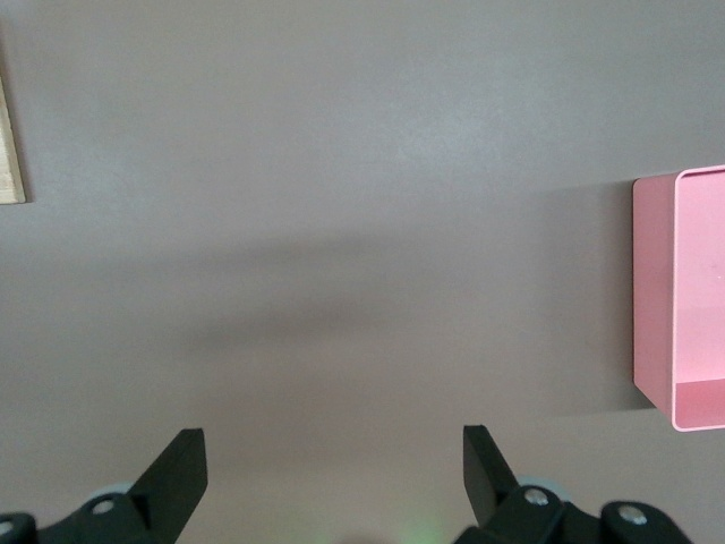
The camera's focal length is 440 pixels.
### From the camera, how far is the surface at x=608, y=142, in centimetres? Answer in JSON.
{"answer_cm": 56.7}

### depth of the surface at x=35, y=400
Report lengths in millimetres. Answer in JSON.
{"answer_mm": 665}

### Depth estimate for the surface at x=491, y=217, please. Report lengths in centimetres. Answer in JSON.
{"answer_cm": 59.1}

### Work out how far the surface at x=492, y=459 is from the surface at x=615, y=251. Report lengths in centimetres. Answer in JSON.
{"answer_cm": 56.9}

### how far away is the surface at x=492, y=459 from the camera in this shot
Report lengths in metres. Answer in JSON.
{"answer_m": 0.123}

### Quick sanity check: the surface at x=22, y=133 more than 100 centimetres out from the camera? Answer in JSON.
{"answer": false}

